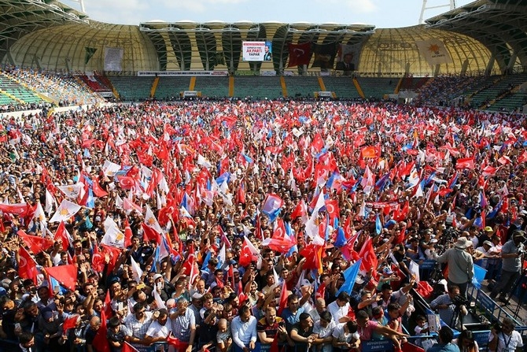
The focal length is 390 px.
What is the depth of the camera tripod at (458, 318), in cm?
559.8
